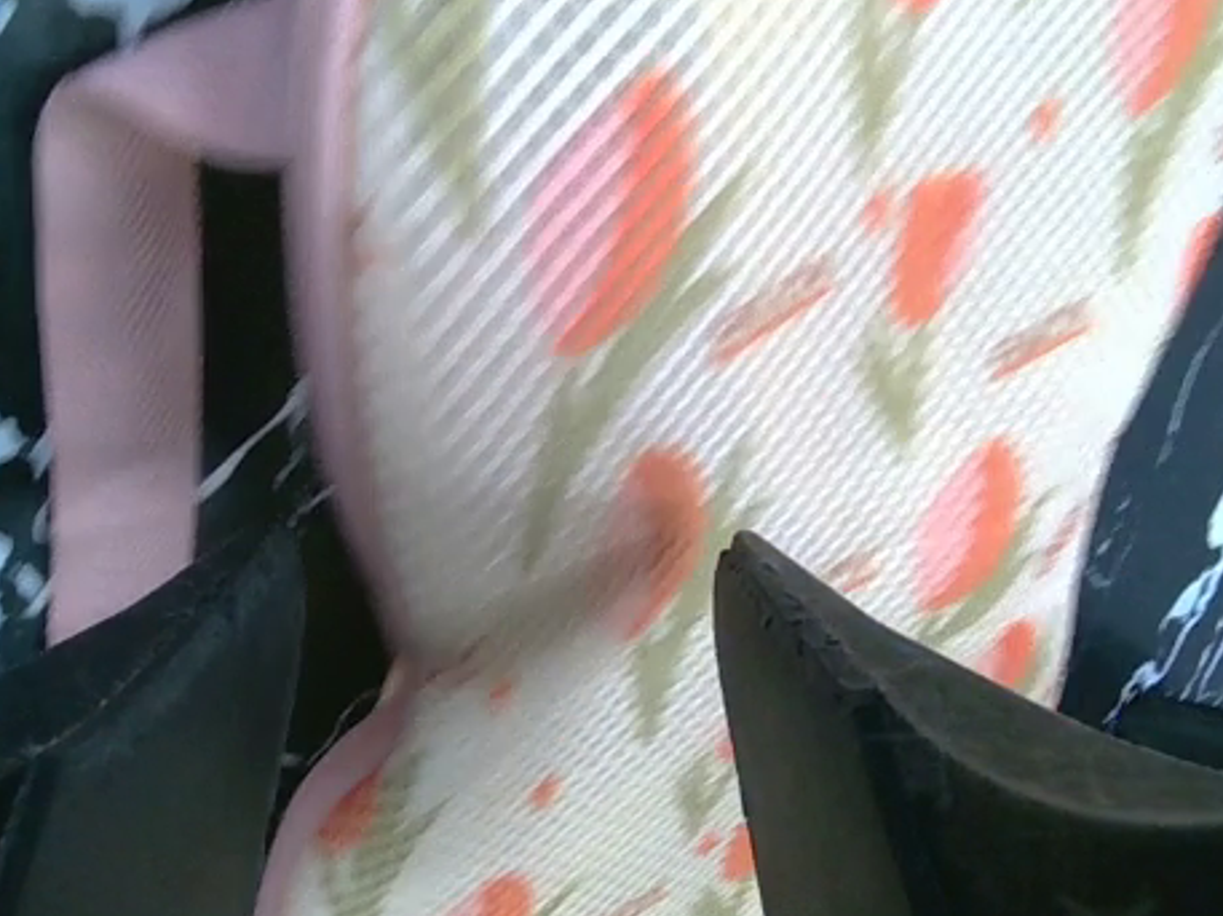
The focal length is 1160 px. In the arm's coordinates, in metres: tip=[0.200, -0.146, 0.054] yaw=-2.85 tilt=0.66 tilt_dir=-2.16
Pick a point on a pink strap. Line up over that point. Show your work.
Pink strap: at (177, 103)
Going straight down, the gripper lands at: (504, 548)
Gap right in the picture: about -0.025 m
Gap up in the picture: about 0.052 m
Picture right, in the arm's axes = (cos(yaw), sin(yaw)) = (cos(-2.85), sin(-2.85)) = (-0.958, -0.287)
Picture up, in the arm's axes = (-sin(yaw), cos(yaw)) = (0.287, -0.958)
Move = gap right * picture right + gap up * picture up = -0.025 * (-0.958, -0.287) + 0.052 * (0.287, -0.958) = (0.039, -0.043) m
Target = tip + move = (0.200, -0.146) + (0.039, -0.043) = (0.239, -0.189) m
Length of the move = sqrt(0.039^2 + (-0.043)^2) = 0.058 m
Lined up to begin with (within 0.02 m)? 0.058 >= 0.02, so no
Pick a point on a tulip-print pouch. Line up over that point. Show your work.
Tulip-print pouch: at (745, 84)
Going straight down, the gripper lands at: (504, 548)
Gap right in the picture: about 0.031 m
Gap up in the picture: about 0.057 m
Picture right, in the arm's axes = (cos(yaw), sin(yaw)) = (cos(-2.85), sin(-2.85)) = (-0.958, -0.287)
Picture up, in the arm's axes = (-sin(yaw), cos(yaw)) = (0.287, -0.958)
Move = gap right * picture right + gap up * picture up = 0.031 * (-0.958, -0.287) + 0.057 * (0.287, -0.958) = (-0.013, -0.064) m
Target = tip + move = (0.200, -0.146) + (-0.013, -0.064) = (0.187, -0.210) m
Length of the move = sqrt((-0.013)^2 + (-0.064)^2) = 0.065 m
Lined up to begin with (within 0.02 m)? 0.065 >= 0.02, so no
